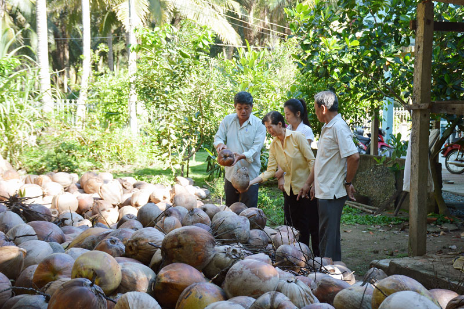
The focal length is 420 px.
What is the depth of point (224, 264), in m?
2.154
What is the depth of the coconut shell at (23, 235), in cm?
275.6
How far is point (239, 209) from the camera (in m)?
3.654
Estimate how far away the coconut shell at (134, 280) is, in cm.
198.2
